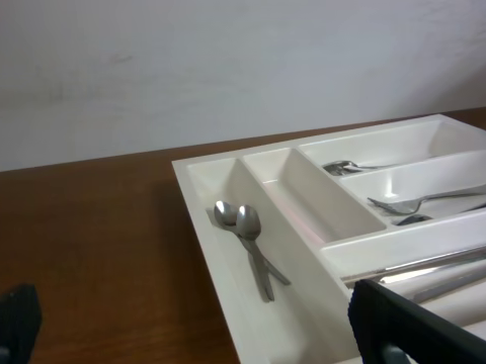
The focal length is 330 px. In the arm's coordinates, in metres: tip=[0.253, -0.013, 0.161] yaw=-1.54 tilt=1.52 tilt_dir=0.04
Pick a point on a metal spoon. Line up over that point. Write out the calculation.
Metal spoon: pixel (227, 210)
Going straight down, the gripper lands: below the image
Error right in the image ≈ 0.023 m
Error up in the image ≈ 0.266 m
Image right, in the arm's axes = (cos(yaw), sin(yaw)) = (cos(-1.54), sin(-1.54)) = (0.031, -1.000)
Image up, in the arm's axes = (-sin(yaw), cos(yaw)) = (1.000, 0.031)
Move = error right × image right + error up × image up = 0.023 × (0.031, -1.000) + 0.266 × (1.000, 0.031) = (0.267, -0.015) m
Goal = tip + move = (0.253, -0.013) + (0.267, -0.015) = (0.520, -0.028) m
Distance to move = √(0.267² + (-0.015)²) = 0.267 m
Lined up already (within 0.02 m)? 0.267 ≥ 0.02, so no
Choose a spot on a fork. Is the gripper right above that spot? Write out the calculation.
Fork: pixel (404, 207)
Going straight down, the gripper lands: below the image
Error right in the image ≈ 0.236 m
Error up in the image ≈ 0.264 m
Image right, in the arm's axes = (cos(yaw), sin(yaw)) = (cos(-1.54), sin(-1.54)) = (0.031, -1.000)
Image up, in the arm's axes = (-sin(yaw), cos(yaw)) = (1.000, 0.031)
Move = error right × image right + error up × image up = 0.236 × (0.031, -1.000) + 0.264 × (1.000, 0.031) = (0.271, -0.228) m
Goal = tip + move = (0.253, -0.013) + (0.271, -0.228) = (0.524, -0.241) m
Distance to move = √(0.271² + (-0.228)²) = 0.354 m
Lined up (within 0.02 m)? 0.354 ≥ 0.02, so no
